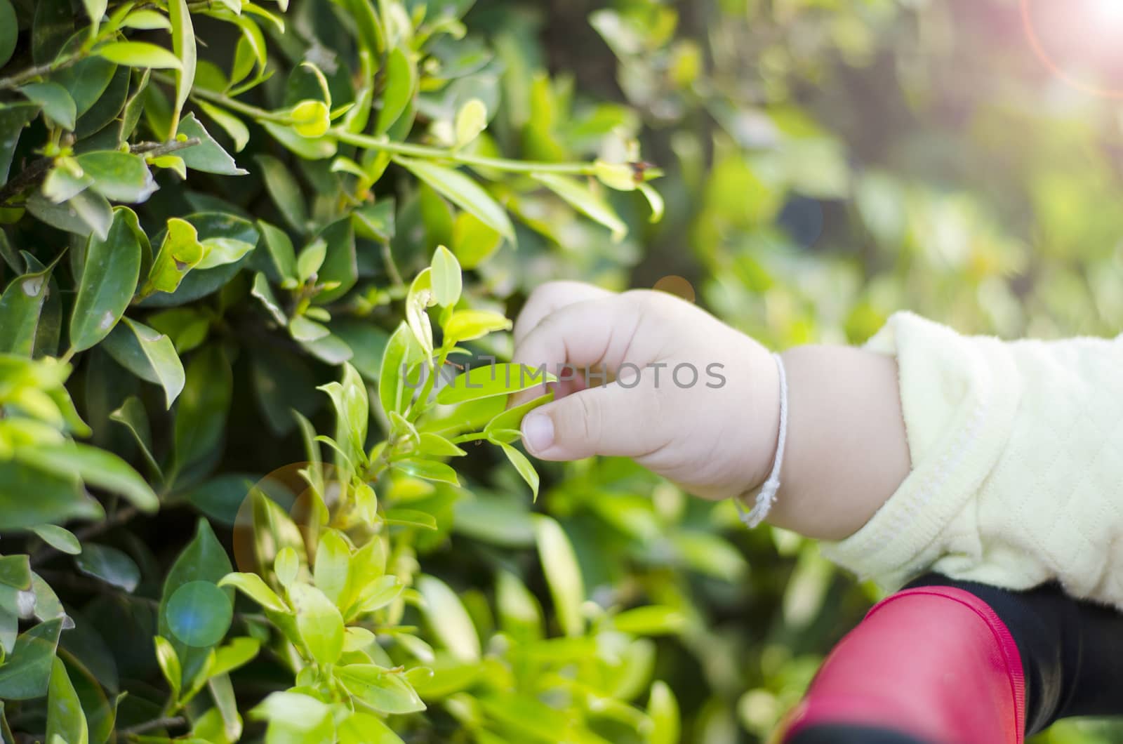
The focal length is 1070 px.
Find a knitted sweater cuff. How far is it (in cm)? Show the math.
Position in the image: (938, 443)
Edge pixels: (888, 589), (969, 337)
Apparent span = sqrt((969 - 888)**2 + (589 - 337)**2) = 265 px
Actual span ~ 6.1 cm
Depth = focal length * actual span / apparent span = 1070 * 6.1 / 265 = 24.6 cm
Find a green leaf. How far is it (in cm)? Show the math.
Position in the image: (185, 573)
Edge pixels: (183, 678), (206, 521)
Apparent span = sqrt((206 - 183)**2 + (678 - 521)**2) = 159 px
Actual span ~ 3.3 cm
Depth = focal length * actual span / apparent span = 1070 * 3.3 / 159 = 22.2 cm
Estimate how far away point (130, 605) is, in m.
0.234
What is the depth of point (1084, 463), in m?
0.239
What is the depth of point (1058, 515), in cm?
23.7
